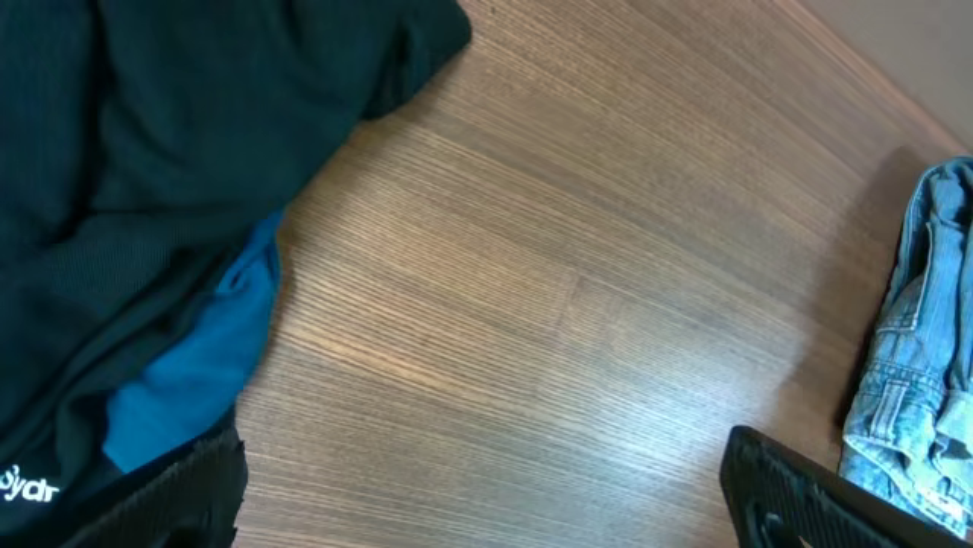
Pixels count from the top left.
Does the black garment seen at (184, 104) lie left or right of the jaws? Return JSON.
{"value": "left"}
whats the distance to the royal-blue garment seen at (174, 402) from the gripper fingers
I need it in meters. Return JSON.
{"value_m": 0.174}
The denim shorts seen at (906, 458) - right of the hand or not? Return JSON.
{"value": true}
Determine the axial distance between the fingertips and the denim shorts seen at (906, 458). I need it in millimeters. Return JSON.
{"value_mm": 209}
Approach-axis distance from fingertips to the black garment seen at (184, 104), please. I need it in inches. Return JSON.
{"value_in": 4.6}
